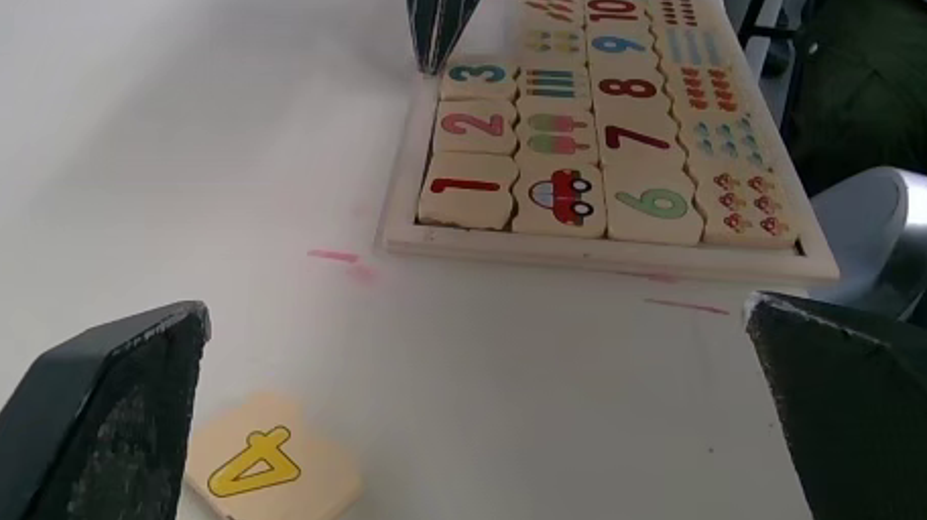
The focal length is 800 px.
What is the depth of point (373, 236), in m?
0.239
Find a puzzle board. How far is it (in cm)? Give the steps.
Pixel: (596, 131)
Endpoints: (409, 116), (780, 142)
Apparent size = √((780 − 409)² + (142 − 116)²) = 372 px
Real size ≈ 12.7 cm
Distance = focal length × real size ÷ apparent size = 800 × 12.7 ÷ 372 = 27.3 cm
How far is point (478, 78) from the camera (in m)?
0.302
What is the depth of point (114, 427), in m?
0.072
